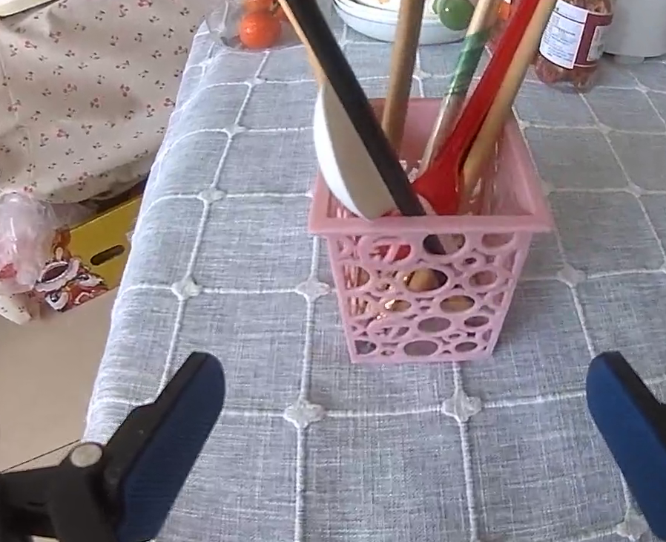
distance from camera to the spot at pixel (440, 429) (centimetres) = 19.0
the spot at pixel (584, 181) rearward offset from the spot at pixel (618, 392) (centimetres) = 18.5
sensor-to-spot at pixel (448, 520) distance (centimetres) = 16.3
